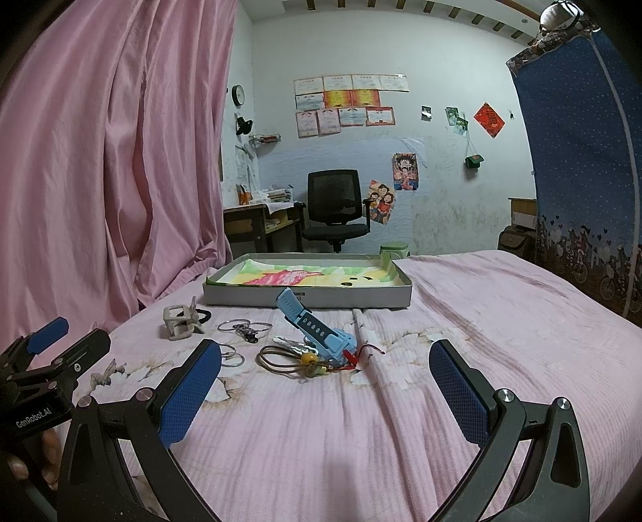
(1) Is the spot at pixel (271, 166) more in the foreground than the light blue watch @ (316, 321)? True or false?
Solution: False.
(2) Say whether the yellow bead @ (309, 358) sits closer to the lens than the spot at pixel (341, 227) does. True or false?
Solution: True.
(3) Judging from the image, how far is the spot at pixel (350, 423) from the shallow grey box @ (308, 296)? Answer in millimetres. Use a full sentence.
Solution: The distance from the spot at pixel (350, 423) to the shallow grey box @ (308, 296) is 228 mm.
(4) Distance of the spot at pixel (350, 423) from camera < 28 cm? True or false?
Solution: True.
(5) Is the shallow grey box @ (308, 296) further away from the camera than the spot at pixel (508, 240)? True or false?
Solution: False.
